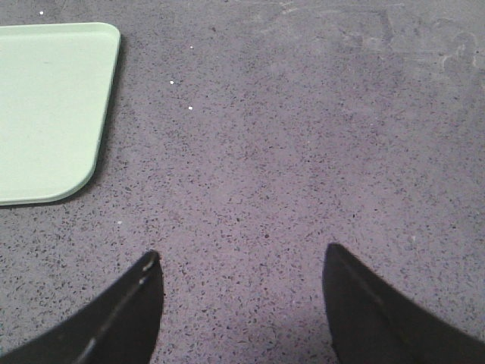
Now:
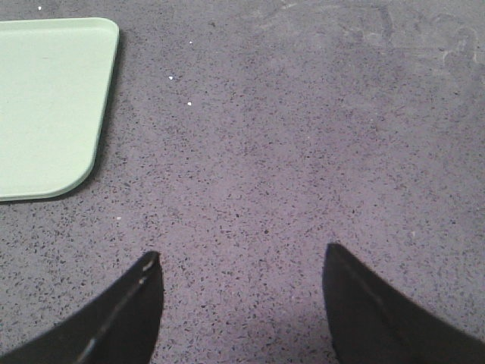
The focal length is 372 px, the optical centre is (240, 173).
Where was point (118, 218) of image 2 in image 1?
[119, 222]
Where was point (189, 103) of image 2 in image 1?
[189, 107]
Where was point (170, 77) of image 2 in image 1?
[171, 82]
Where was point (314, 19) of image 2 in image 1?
[314, 24]
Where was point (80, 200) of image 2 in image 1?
[81, 204]
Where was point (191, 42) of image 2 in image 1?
[191, 47]
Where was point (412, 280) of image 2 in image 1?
[413, 285]
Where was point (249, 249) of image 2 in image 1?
[250, 254]
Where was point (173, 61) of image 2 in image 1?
[174, 66]
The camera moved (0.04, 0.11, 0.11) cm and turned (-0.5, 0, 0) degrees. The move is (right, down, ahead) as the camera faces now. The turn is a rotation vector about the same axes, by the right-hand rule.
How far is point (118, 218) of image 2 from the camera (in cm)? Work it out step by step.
Same point in image 1: (119, 222)
Lens distortion: small
Without the rotation = (119, 222) rotated by (0.5, 0, 0) degrees = (119, 219)
Shift in x = 119 - 118 = 1 px, too small to triangulate
Estimated depth ≈ 30.1 cm
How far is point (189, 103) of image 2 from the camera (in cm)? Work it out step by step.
Same point in image 1: (189, 107)
Lens distortion: small
Without the rotation = (189, 107) rotated by (0.5, 0, 0) degrees = (189, 104)
Shift in y = 104 - 103 = 1 px, too small to triangulate
Estimated depth ≈ 38.6 cm
